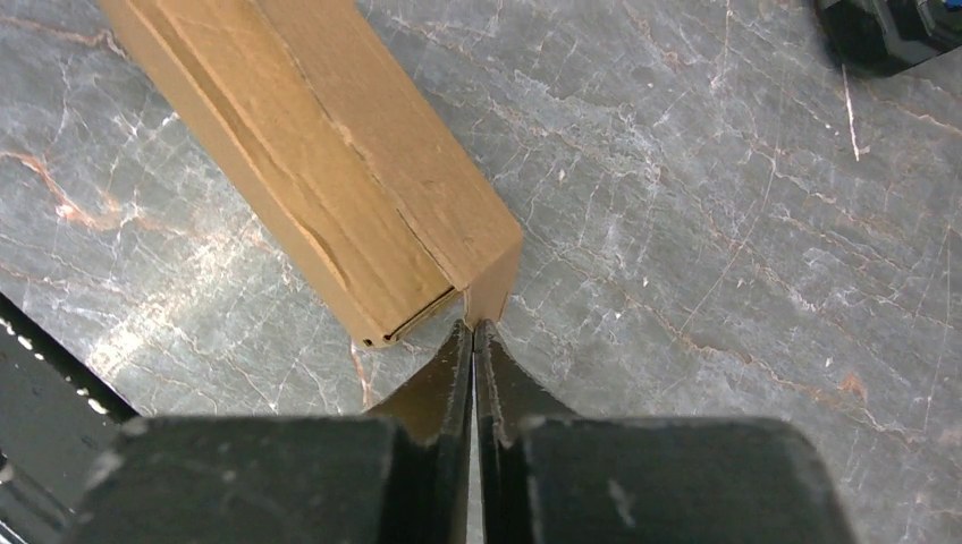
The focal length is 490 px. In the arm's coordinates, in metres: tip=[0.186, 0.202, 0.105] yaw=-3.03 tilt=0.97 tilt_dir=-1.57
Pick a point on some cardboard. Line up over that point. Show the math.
Cardboard: pixel (278, 76)
Going straight down, the gripper lands at: (443, 322)
Offset right in the picture: about -0.059 m
Offset up in the picture: about 0.075 m
Picture right, in the arm's axes = (cos(yaw), sin(yaw)) = (cos(-3.03), sin(-3.03)) = (-0.994, -0.111)
Picture up, in the arm's axes = (-sin(yaw), cos(yaw)) = (0.111, -0.994)
Move = offset right * picture right + offset up * picture up = -0.059 * (-0.994, -0.111) + 0.075 * (0.111, -0.994) = (0.067, -0.068) m
New position = tip + move = (0.186, 0.202) + (0.067, -0.068) = (0.253, 0.134) m
Distance to move = sqrt(0.067^2 + (-0.068)^2) = 0.095 m
Lined up to begin with (within 0.02 m)? 0.095 >= 0.02, so no
